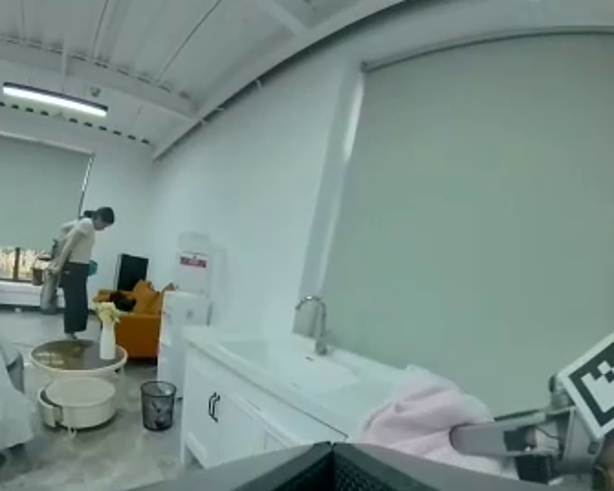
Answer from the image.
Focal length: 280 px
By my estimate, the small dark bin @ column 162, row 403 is 5.0 ft from the camera.
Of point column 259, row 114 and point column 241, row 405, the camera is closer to point column 241, row 405.
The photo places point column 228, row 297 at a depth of 6.8 ft.
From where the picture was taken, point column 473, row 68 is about 4.3 ft away.
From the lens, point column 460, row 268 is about 3.7 ft away.
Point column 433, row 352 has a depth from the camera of 3.6 ft.
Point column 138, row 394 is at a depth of 6.3 ft.
